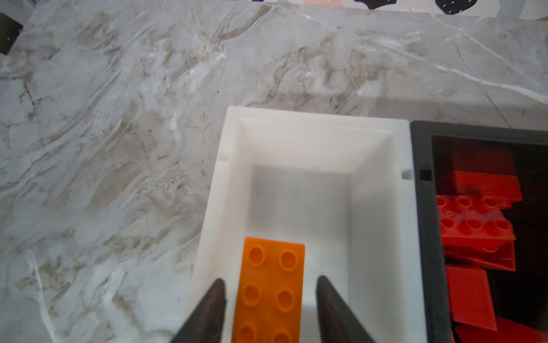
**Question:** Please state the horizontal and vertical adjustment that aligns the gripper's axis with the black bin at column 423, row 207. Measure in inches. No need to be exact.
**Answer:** Move the gripper 3 in right and 1 in up.

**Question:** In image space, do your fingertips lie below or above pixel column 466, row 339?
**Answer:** In the picture, the fingertips are above pixel column 466, row 339.

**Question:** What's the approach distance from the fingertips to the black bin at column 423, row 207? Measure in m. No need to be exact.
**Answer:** Close to 0.03 m.

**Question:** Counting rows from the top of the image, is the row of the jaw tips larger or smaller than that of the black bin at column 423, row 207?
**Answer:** The row number is larger for the jaw tips.

